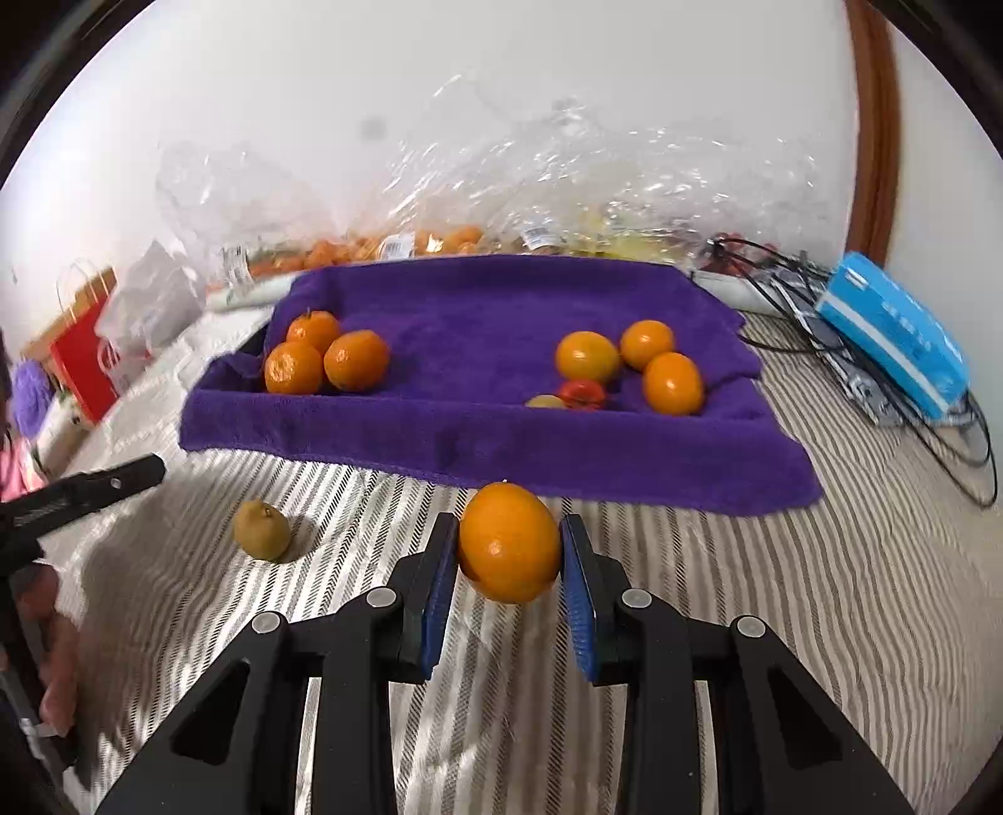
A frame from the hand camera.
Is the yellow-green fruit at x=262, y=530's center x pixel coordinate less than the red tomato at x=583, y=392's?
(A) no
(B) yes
B
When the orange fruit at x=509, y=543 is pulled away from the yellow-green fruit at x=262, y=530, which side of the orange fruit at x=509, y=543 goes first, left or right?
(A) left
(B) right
B
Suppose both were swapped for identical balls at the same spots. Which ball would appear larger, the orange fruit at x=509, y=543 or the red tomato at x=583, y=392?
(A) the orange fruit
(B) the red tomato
A
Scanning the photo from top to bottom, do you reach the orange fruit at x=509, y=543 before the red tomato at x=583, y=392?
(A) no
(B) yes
A
